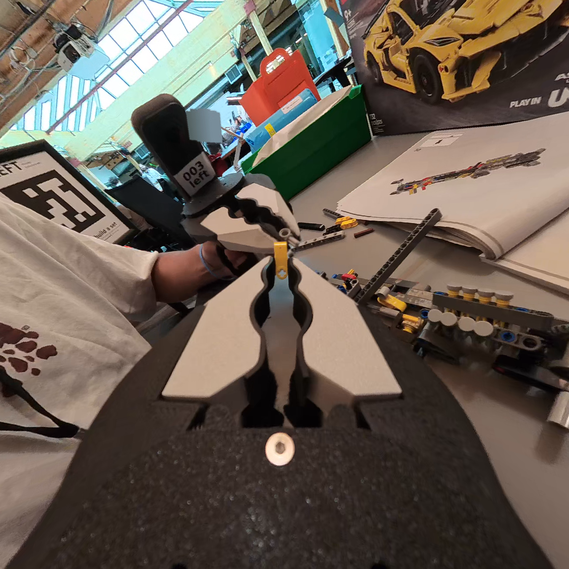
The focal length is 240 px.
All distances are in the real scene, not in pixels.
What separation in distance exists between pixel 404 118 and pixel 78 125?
6.996m

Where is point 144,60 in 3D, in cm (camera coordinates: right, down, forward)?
(-282.8, -452.8, 482.2)

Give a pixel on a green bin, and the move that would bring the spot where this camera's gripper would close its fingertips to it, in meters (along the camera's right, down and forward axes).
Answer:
[308,154], offset (0.050, -0.259, 0.351)

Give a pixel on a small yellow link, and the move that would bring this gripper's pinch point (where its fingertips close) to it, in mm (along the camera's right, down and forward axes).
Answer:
[281, 254], offset (-1, -3, -12)

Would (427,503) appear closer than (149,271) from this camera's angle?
Yes

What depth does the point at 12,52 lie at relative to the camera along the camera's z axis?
3243 mm

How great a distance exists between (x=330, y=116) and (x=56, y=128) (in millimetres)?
6859

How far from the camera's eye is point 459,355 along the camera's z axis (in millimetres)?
148

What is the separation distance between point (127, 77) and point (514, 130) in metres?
7.054

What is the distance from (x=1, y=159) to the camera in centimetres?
54.0

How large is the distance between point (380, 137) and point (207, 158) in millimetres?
434

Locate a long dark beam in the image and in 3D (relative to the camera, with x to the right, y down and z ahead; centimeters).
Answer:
(397,258), at (9.8, -2.2, 20.8)

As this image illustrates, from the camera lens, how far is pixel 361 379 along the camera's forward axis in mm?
68

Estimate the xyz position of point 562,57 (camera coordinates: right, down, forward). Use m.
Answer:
(0.260, -0.212, 0.223)

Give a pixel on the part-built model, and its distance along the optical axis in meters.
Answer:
(461, 320), 0.132 meters

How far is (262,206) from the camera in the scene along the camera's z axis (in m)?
0.183

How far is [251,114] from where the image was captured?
143.5cm

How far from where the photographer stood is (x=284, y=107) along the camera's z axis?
111.4 cm

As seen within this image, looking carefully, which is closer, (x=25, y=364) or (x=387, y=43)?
(x=25, y=364)

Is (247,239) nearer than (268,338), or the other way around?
(247,239)

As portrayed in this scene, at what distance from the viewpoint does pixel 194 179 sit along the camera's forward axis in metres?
0.249
